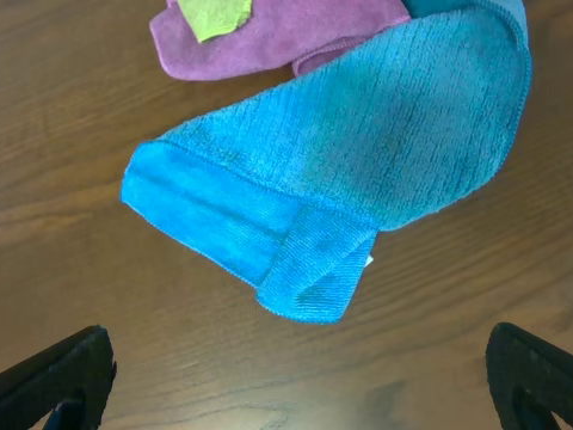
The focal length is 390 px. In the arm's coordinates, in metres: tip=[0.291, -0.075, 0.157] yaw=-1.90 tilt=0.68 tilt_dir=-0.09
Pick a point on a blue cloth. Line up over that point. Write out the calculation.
Blue cloth: pixel (275, 183)
Where the gripper would land: (342, 323)
Error right in the picture ≈ -0.044 m
Error up in the picture ≈ 0.095 m
Picture right, in the arm's axes = (cos(yaw), sin(yaw)) = (cos(-1.90), sin(-1.90)) = (-0.323, -0.946)
Picture up, in the arm's axes = (-sin(yaw), cos(yaw)) = (0.946, -0.323)
Move = error right × picture right + error up × picture up = -0.044 × (-0.323, -0.946) + 0.095 × (0.946, -0.323) = (0.104, 0.011) m
Target = tip + move = (0.291, -0.075) + (0.104, 0.011) = (0.395, -0.064) m
Distance to move = √(0.104² + 0.011²) = 0.105 m
Lined up before moving (within 0.02 m)? 0.105 ≥ 0.02, so no
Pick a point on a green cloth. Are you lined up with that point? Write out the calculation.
Green cloth: pixel (210, 22)
Where the gripper would land: (342, 323)
Error right in the picture ≈ -0.083 m
Error up in the picture ≈ 0.203 m
Picture right, in the arm's axes = (cos(yaw), sin(yaw)) = (cos(-1.90), sin(-1.90)) = (-0.323, -0.946)
Picture up, in the arm's axes = (-sin(yaw), cos(yaw)) = (0.946, -0.323)
Move = error right × picture right + error up × picture up = -0.083 × (-0.323, -0.946) + 0.203 × (0.946, -0.323) = (0.219, 0.013) m
Target = tip + move = (0.291, -0.075) + (0.219, 0.013) = (0.510, -0.062) m
Distance to move = √(0.219² + 0.013²) = 0.219 m
Lined up (within 0.02 m)? 0.219 ≥ 0.02, so no
